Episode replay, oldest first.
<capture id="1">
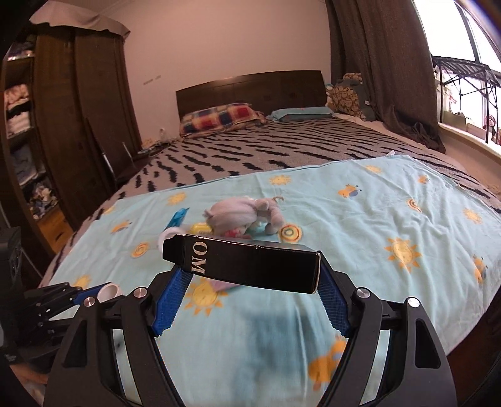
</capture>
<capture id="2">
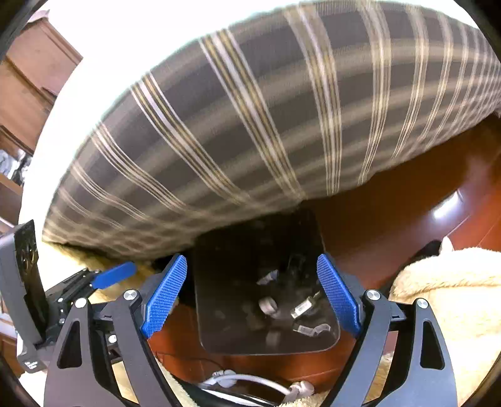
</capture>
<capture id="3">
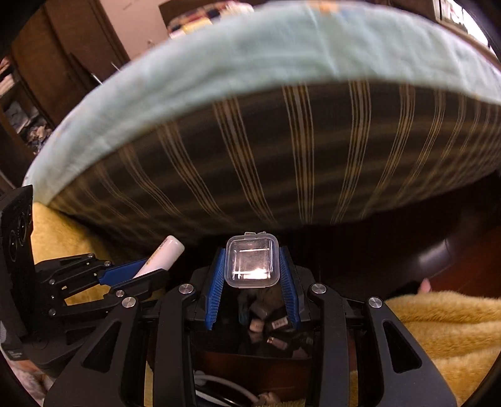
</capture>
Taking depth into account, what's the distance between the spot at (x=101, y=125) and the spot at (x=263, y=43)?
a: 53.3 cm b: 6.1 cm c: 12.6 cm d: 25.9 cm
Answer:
c
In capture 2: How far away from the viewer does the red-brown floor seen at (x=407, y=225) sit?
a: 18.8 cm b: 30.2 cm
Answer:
b
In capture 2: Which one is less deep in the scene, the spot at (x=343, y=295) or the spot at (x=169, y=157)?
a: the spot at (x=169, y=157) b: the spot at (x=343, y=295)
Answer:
b
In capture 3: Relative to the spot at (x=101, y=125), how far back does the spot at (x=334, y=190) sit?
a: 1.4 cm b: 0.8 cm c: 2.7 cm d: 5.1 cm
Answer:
d
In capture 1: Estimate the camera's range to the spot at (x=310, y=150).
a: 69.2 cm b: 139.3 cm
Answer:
a
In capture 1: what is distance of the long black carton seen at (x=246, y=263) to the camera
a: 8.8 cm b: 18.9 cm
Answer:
a
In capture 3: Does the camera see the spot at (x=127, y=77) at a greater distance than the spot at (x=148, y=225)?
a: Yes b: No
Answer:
b
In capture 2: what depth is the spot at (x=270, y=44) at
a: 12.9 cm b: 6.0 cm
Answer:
b
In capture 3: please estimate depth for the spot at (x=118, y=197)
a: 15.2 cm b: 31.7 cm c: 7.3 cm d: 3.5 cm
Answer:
a
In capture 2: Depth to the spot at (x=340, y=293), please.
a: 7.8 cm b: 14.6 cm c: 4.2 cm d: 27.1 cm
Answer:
a
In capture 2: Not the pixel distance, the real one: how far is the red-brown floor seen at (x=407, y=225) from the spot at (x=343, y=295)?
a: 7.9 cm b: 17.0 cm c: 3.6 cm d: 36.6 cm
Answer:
d
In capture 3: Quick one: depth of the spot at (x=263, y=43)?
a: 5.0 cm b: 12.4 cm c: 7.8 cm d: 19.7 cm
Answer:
c
